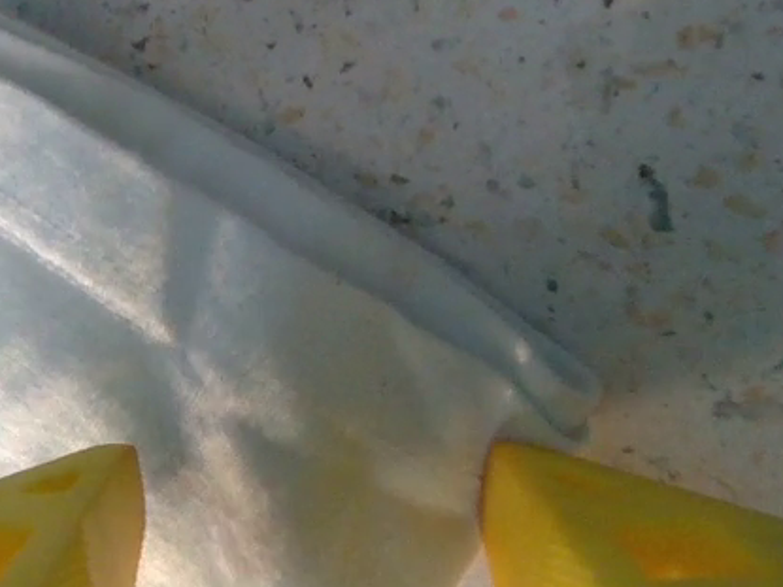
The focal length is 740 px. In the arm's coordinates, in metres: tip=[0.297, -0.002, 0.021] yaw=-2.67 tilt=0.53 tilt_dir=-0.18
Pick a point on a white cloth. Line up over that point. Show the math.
White cloth: at (44, 265)
Going straight down, the gripper lands at: (328, 463)
Error right in the image: about -0.043 m
Error up in the image: about 0.024 m
Image right, in the arm's axes = (cos(yaw), sin(yaw)) = (cos(-2.67), sin(-2.67)) = (-0.891, -0.454)
Image up, in the arm's axes = (-sin(yaw), cos(yaw)) = (0.454, -0.891)
Move = error right * image right + error up * image up = -0.043 * (-0.891, -0.454) + 0.024 * (0.454, -0.891) = (0.049, -0.002) m
New position = tip + move = (0.297, -0.002) + (0.049, -0.002) = (0.346, -0.004) m
Distance to move = sqrt(0.049^2 + (-0.002)^2) = 0.049 m
Lined up before the move (within 0.02 m)? 0.049 >= 0.02, so no
